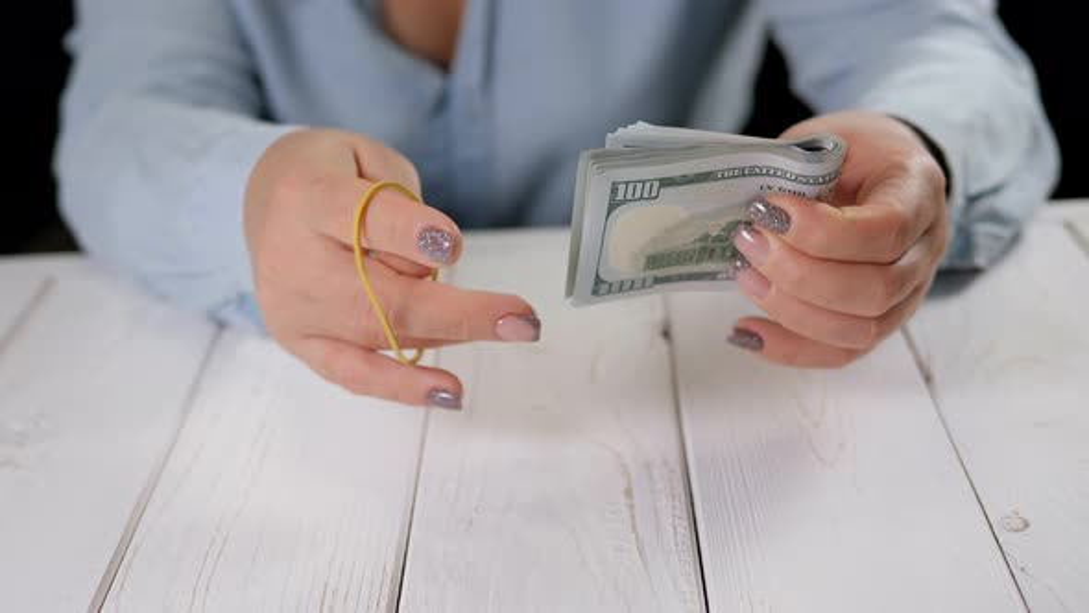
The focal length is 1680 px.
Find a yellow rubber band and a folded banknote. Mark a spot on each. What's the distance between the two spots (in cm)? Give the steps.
Yellow rubber band: at (364, 268), depth ≈ 50.0 cm
Folded banknote: at (678, 204), depth ≈ 50.3 cm
Gap across the image ≈ 9.6 cm
Depth gap = 50.3 − 50.0 = 0.3 cm
Total distance = √(gap across the image² + depth gap²) = √(9.6² + 0.3²) = 9.6 cm
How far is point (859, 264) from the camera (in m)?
0.506
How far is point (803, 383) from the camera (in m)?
0.559
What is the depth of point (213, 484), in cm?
52.7
